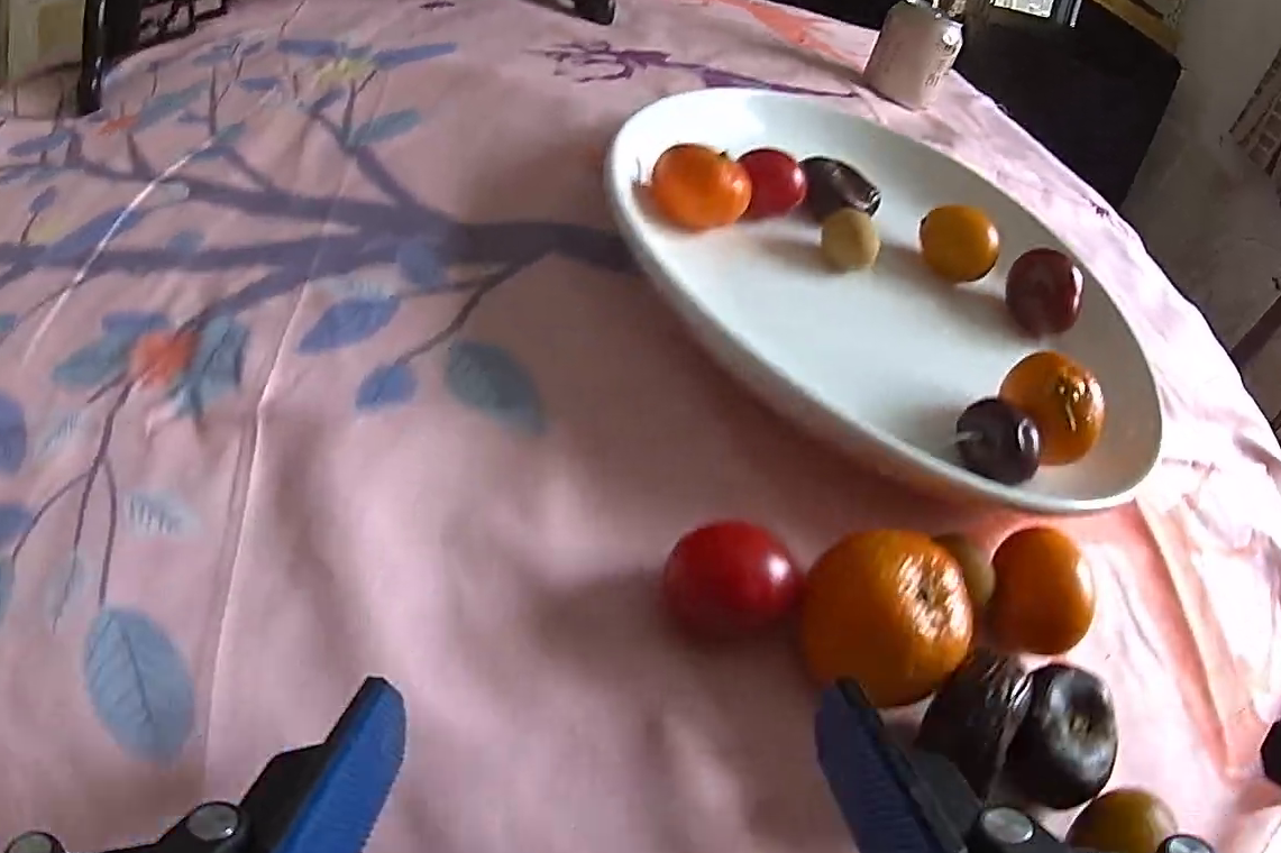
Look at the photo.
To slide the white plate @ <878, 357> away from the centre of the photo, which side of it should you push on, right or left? Left.
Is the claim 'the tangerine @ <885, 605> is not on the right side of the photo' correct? No.
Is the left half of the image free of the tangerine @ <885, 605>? Yes.
